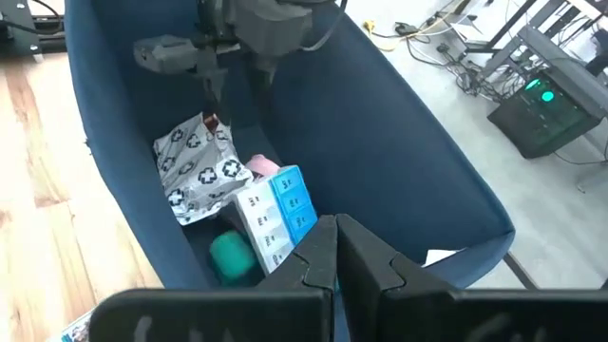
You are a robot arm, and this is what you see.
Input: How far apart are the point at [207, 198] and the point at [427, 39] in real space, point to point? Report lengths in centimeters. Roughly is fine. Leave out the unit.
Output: 317
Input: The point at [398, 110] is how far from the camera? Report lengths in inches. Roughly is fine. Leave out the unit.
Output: 14
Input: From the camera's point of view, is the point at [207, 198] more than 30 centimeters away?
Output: yes
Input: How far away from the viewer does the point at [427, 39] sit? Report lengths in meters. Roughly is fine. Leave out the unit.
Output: 2.95
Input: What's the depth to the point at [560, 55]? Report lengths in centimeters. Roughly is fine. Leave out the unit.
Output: 226
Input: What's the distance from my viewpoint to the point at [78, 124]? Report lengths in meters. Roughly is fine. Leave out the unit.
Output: 0.47
